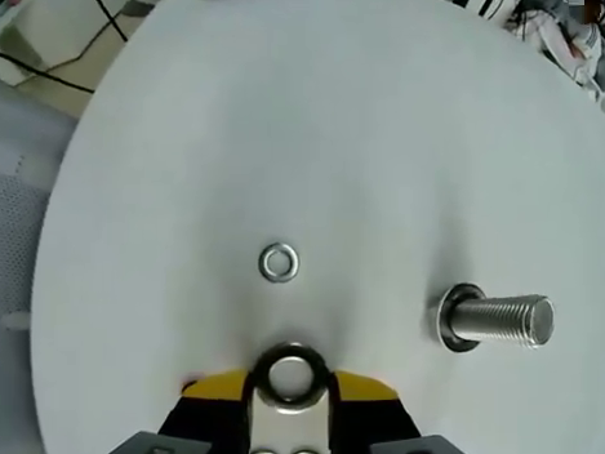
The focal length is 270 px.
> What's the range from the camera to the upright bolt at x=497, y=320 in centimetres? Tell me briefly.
It's 8.1 cm away.
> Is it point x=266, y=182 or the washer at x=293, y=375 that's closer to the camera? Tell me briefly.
The washer at x=293, y=375.
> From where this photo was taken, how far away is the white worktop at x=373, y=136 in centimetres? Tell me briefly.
I'd say 15.3 cm.
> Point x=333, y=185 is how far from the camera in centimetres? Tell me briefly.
Roughly 14.2 cm from the viewpoint.
